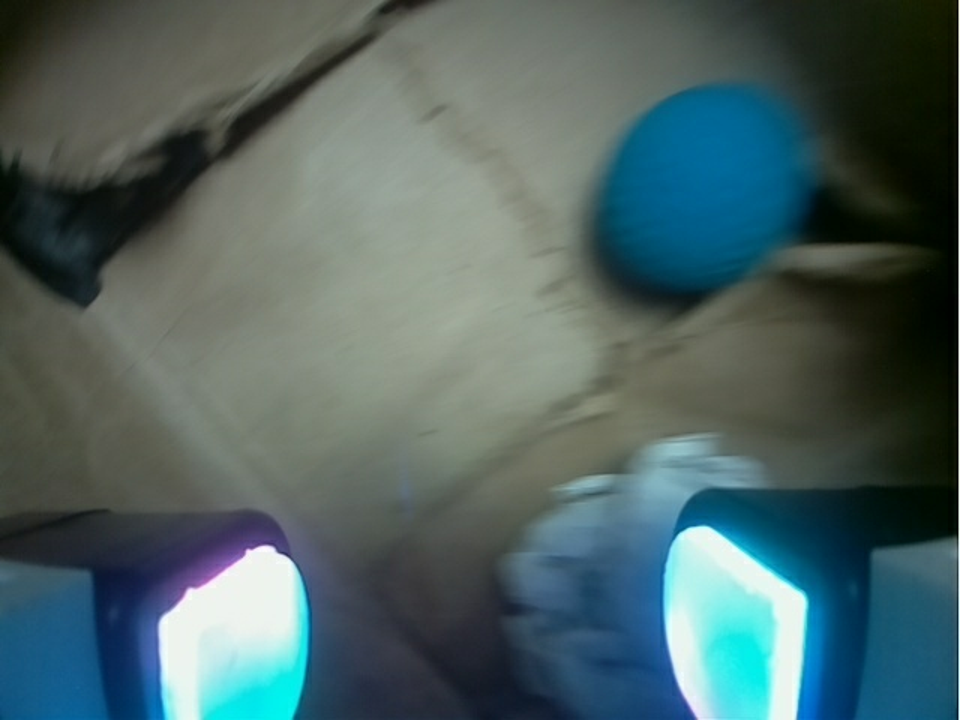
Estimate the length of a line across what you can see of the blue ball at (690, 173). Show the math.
Physical size ≈ 3.7 cm
Endpoints: (646, 114), (757, 263)
Size in pixels = √((757 - 646)² + (263 - 114)²) = 186 px
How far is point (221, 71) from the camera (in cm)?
11.4
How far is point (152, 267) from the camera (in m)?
0.120
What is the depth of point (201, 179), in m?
0.118
